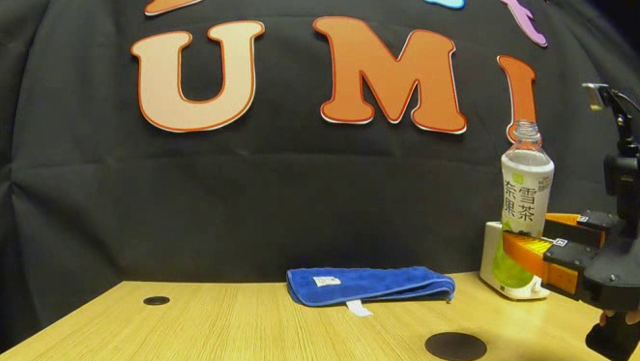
Q: Is the point at column 344, row 244 out past 1 meter from the camera? Return a boolean.
A: false
Q: Is the blue cloth near column 368, row 285 out past 1.2 meters from the camera? Return a boolean.
A: false
Q: Is the table near column 154, row 341 out past 0.17 meters from the camera? Return a boolean.
A: true
Q: Is the point at column 310, row 21 out past 0.4 meters from the camera? Return a boolean.
A: true
Q: Is the point at column 225, row 316 out past 1 meter from the camera? Return a boolean.
A: false
Q: Is the point at column 444, row 80 out past 0.5 meters from the camera? Return a boolean.
A: true
Q: How far from the camera would you say the point at column 432, row 164 is in meters? No need to be exact. Digits only.
A: 0.71
Q: Checking: how far is the point at column 425, row 152 from my camera right now in meters? No need to be exact. Digits only.
A: 0.71
